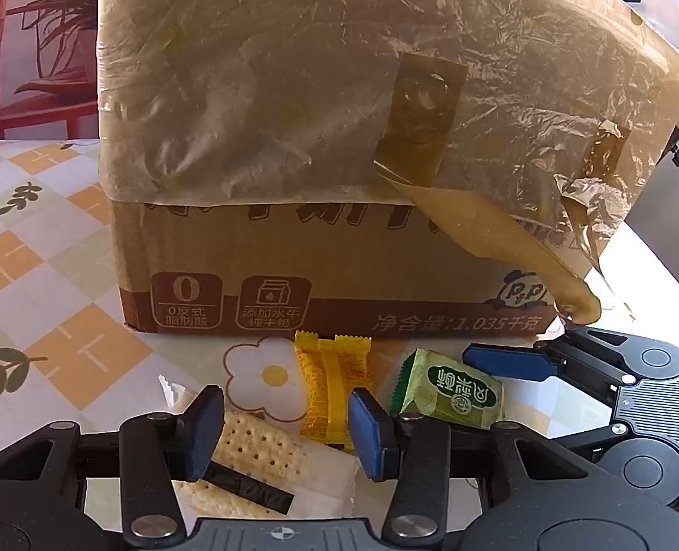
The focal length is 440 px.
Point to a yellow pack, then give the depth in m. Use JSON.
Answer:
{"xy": [330, 389], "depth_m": 0.233}

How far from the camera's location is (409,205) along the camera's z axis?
20.0cm

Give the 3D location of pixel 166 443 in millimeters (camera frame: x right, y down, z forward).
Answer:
(-38, 37, 87)

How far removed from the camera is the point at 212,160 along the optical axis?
0.170 meters

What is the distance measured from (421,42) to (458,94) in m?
0.029

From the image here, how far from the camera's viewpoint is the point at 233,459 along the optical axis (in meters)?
0.185

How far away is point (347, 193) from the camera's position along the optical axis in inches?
7.53

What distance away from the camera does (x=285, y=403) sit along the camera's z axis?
0.238 metres

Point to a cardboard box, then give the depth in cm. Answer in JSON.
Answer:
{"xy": [351, 271], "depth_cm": 23.5}

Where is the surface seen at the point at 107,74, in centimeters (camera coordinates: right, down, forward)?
(-8.5, -7.8, 13.8)

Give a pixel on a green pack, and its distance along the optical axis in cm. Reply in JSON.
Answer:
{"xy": [451, 395], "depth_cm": 21.1}

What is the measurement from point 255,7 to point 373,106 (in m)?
0.061

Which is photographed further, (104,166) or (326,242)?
(326,242)

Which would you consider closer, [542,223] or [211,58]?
[211,58]

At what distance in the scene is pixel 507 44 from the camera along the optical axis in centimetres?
15.4

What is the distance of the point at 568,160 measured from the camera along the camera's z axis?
0.668ft

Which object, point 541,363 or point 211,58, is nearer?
point 211,58

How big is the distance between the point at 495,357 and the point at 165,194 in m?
0.196

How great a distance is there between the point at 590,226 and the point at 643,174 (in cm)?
5.2

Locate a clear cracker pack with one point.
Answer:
(258, 451)

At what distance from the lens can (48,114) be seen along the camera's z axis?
53.4cm
